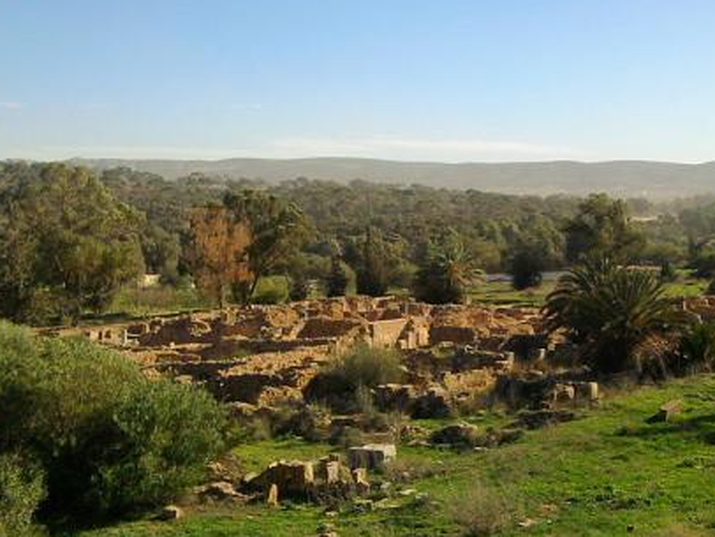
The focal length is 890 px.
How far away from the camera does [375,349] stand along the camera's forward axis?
2276 cm

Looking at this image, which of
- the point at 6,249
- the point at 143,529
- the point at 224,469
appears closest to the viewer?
the point at 143,529

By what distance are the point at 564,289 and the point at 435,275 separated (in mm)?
18988

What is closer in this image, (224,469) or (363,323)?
(224,469)

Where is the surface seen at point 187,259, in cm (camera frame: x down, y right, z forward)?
(-43, -818, 4350)

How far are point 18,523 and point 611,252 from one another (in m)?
46.1

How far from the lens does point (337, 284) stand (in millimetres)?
50759

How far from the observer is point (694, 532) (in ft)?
31.3

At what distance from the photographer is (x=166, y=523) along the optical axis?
1229 cm

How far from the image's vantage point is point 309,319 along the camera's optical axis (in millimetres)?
31389

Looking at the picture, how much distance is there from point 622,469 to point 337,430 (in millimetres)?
6463

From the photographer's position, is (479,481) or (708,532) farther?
(479,481)

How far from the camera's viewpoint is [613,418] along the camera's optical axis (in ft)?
54.5

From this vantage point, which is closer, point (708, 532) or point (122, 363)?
point (708, 532)

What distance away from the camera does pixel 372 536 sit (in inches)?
428

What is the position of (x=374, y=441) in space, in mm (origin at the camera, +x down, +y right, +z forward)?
(3229, 321, 16792)

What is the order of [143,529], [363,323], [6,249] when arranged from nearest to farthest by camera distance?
[143,529] → [363,323] → [6,249]

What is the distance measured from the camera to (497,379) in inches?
853

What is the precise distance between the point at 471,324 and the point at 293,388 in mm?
12366

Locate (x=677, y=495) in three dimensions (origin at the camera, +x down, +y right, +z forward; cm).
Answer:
(297, 418, 1156)

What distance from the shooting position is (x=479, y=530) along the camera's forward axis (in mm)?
10612

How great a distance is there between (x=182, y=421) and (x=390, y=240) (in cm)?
5238

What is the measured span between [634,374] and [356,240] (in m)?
36.0
